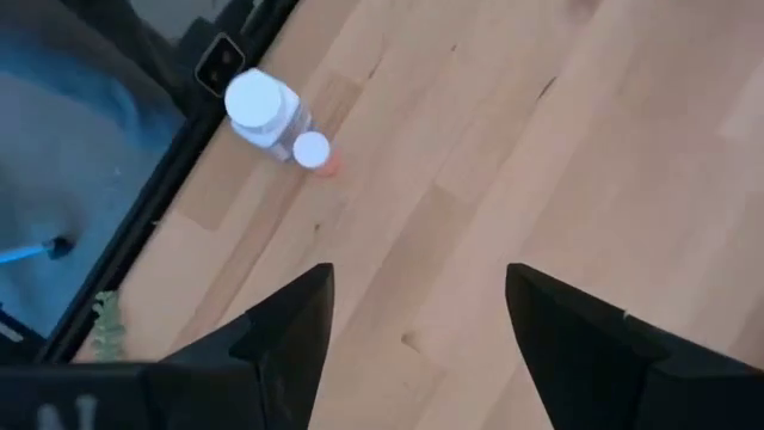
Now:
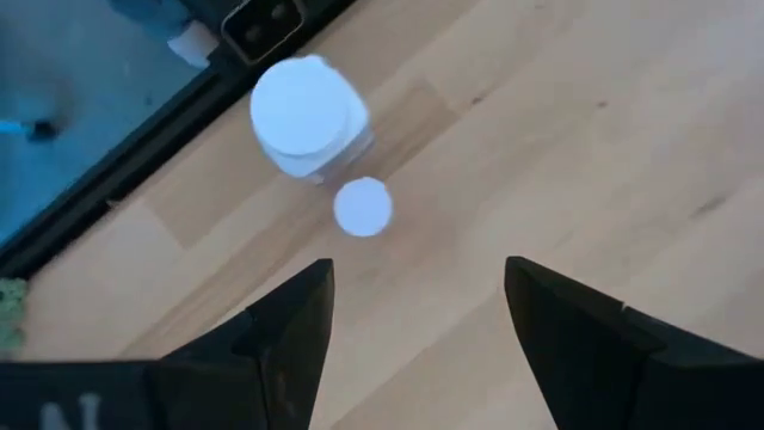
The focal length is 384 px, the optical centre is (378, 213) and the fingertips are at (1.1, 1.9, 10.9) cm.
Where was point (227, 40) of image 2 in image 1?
[202, 84]
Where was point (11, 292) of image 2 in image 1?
[107, 299]
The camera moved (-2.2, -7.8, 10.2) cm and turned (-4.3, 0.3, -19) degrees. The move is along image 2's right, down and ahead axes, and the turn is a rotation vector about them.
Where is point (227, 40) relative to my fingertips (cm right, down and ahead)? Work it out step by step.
Same point in image 1: (202, 84)
Lens distortion: small
With the camera's turn undone = (202, 84) rotated by (4.3, -0.3, 19) degrees = (252, -2)
Parallax in y = -2 - 40 = -42 px
Pixels from centre = -2 - 213 = -215 px
Depth = (focal length · move down - pixels from centre · move ahead) / parallax = (384 · (-7.8) - (-215) · 10.2) / (-42) = (-2995.2 - (-2193)) / (-42) = -802.2 / (-42) = 19.1 cm
Right of the camera ≈ -7.6 cm
Down from the camera ≈ -8.7 cm
From the fingertips = (right, down, depth) - fingertips = (-7.6, -8.7, 19.1) - (1.1, 1.9, 10.9) = (-8.7, -10.6, 8.2) cm
Between the fingers? no
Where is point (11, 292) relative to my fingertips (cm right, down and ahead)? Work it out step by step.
Same point in image 1: (107, 299)
Lens distortion: small
With the camera's turn undone = (107, 299) rotated by (4.3, -0.3, 19) degrees = (97, 177)
Parallax in y = 177 - 292 = -115 px
Pixels from centre = 177 - 213 = -36 px
Depth = (focal length · move down - pixels from centre · move ahead) / parallax = (384 · (-7.8) - (-36) · 10.2) / (-115) = (-2995.2 - (-367.2)) / (-115) = -2628 / (-115) = 22.9 cm
Right of the camera ≈ -22.2 cm
Down from the camera ≈ 4.8 cm
From the fingertips = (right, down, depth) - fingertips = (-22.2, 4.8, 22.9) - (1.1, 1.9, 10.9) = (-23.3, 2.9, 12.0) cm
Between the fingers? no
